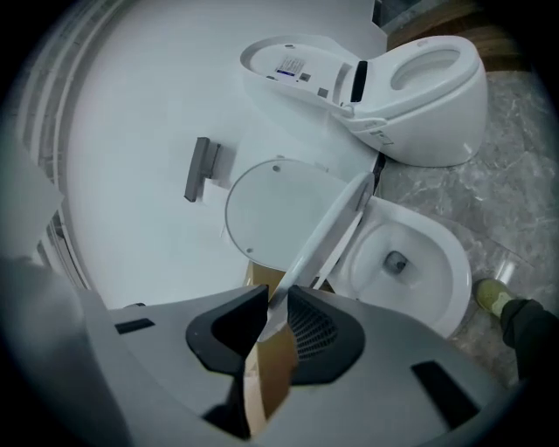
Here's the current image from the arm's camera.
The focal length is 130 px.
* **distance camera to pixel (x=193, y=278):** 738 mm
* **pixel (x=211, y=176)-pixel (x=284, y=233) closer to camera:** pixel (x=284, y=233)
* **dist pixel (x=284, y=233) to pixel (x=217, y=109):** 630 mm
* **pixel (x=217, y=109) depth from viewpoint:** 470 mm
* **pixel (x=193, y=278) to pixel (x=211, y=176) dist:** 668 mm
